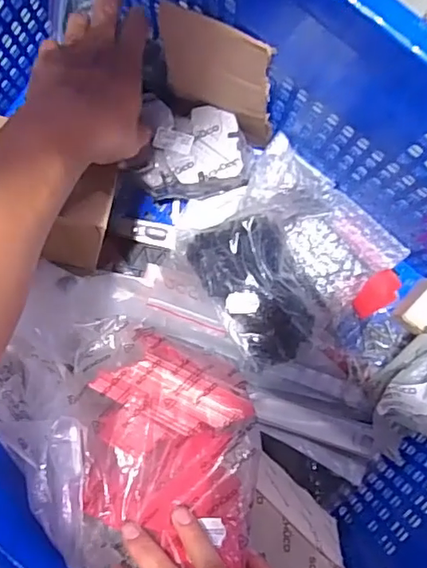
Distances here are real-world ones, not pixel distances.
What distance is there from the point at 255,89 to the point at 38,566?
414 mm

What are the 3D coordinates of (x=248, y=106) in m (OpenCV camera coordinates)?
(0.030, -0.158, 0.517)

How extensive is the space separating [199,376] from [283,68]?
0.251 m

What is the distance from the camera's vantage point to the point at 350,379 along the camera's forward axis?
0.588 metres

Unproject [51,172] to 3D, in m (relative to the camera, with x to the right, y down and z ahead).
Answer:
(-0.111, -0.074, 0.365)

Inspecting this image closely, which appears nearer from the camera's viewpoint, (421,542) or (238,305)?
(421,542)

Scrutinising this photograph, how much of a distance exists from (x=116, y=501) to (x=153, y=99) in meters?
0.390

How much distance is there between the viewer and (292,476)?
52.8cm

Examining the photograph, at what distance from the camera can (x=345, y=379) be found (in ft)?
1.922

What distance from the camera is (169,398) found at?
0.408 metres

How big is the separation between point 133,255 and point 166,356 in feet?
0.703

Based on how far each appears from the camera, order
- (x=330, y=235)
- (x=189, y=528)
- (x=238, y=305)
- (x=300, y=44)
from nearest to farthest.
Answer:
(x=189, y=528), (x=300, y=44), (x=238, y=305), (x=330, y=235)

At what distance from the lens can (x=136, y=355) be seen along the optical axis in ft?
1.393

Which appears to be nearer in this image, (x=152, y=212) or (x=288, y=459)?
(x=288, y=459)

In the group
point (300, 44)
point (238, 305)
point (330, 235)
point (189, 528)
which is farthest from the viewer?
point (330, 235)

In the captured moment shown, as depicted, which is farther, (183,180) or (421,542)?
(183,180)

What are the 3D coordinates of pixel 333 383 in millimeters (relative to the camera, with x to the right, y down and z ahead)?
(128, 111, 582)

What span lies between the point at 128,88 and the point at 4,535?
0.360 metres

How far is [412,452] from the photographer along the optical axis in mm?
524

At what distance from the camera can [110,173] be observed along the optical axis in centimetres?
50.3

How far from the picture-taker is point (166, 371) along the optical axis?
0.419 m

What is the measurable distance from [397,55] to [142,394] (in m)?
0.276

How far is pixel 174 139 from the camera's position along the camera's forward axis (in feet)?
1.808
